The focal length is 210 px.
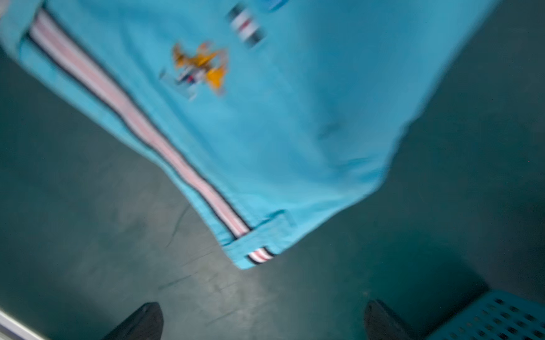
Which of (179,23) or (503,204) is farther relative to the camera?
(503,204)

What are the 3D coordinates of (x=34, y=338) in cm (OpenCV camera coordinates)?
(-22.2, 14.7, 18.3)

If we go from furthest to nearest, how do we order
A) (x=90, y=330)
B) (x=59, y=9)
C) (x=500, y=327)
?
(x=500, y=327), (x=90, y=330), (x=59, y=9)

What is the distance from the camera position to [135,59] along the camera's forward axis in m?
0.143

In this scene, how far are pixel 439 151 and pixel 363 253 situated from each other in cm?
11.9

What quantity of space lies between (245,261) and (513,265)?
1.118 ft

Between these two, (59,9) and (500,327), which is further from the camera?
(500,327)

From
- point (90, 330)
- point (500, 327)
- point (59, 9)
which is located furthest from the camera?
point (500, 327)

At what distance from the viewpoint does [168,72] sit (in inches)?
5.79

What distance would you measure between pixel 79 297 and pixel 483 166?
409mm

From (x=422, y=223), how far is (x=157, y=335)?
0.251 meters

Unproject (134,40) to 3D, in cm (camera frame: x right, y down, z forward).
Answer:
(-9.3, -8.2, 14.0)

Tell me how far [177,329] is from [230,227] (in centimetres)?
12.3

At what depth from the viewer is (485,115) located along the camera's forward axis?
20.3 cm

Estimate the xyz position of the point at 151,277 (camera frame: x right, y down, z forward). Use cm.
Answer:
(-11.4, 9.5, 19.1)

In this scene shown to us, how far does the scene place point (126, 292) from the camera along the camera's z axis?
0.190 m

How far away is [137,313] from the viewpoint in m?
0.078

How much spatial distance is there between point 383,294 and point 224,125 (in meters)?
0.248

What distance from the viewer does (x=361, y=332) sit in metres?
0.252

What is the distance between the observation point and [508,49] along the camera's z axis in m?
0.191

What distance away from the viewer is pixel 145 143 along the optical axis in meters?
0.159

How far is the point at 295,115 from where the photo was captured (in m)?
0.162

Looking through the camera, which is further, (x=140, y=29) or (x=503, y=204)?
(x=503, y=204)
